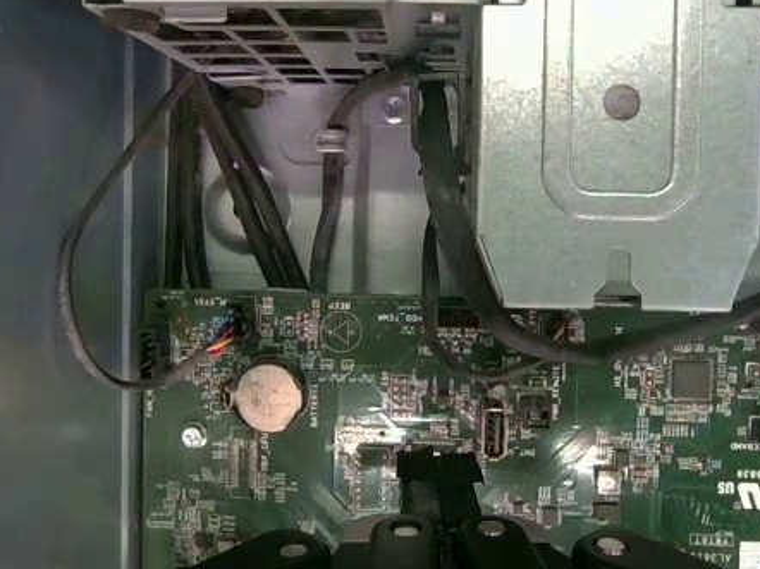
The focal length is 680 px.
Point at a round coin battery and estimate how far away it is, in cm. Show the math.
Location: (267, 397)
Edge pixels: (243, 373), (291, 420)
Size in the image = √((291 - 243)² + (420 - 373)²) = 67 px
Actual size ≈ 2.0 cm
Distance from the camera = focal length · actual size / size in the image = 680 · 2.0 / 67 = 20.3 cm
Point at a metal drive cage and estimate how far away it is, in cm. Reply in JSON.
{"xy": [614, 109], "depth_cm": 11.7}
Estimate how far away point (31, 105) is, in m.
0.15
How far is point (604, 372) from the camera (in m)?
0.20
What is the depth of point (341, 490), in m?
0.21
